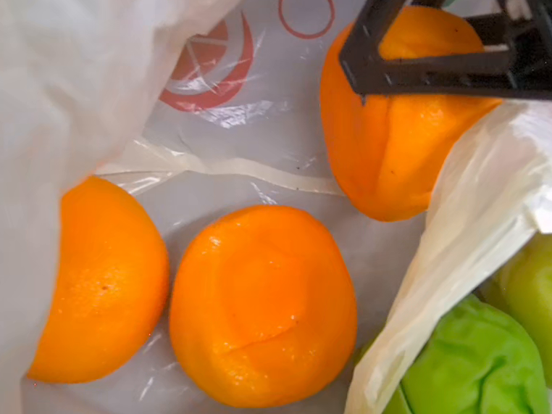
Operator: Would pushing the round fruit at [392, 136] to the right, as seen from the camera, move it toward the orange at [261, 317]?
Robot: No.
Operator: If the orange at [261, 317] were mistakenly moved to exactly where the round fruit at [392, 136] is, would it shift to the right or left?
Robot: Right.
